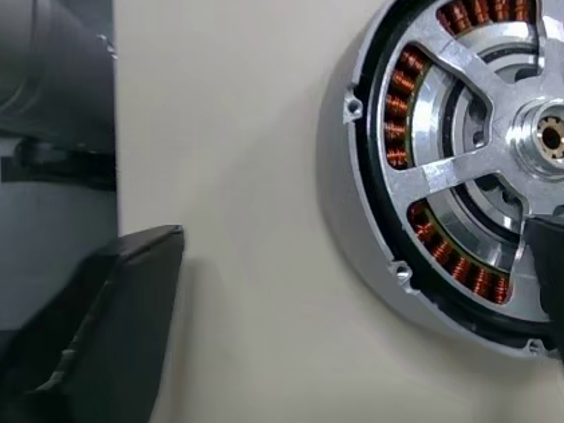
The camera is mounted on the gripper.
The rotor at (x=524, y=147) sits 0.094 m from the camera.
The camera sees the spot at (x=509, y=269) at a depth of 0.099 m.
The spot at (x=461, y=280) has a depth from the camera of 0.101 m.
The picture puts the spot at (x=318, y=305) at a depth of 0.099 m.
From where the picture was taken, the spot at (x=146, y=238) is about 0.093 m away.
